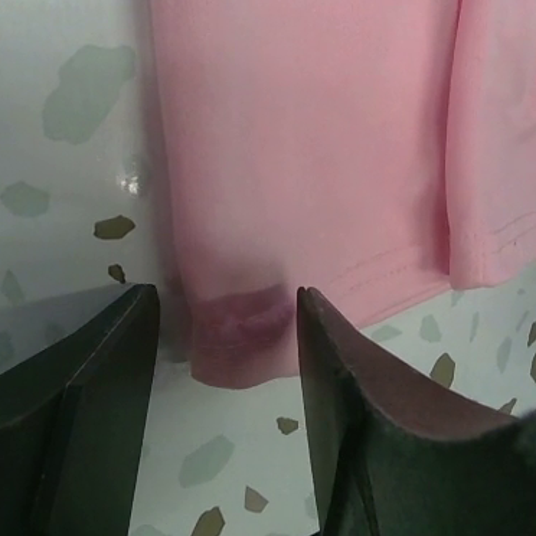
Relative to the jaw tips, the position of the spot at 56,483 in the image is lower.
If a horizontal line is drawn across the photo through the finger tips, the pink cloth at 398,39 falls above it.
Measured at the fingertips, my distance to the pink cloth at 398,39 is 4 in.
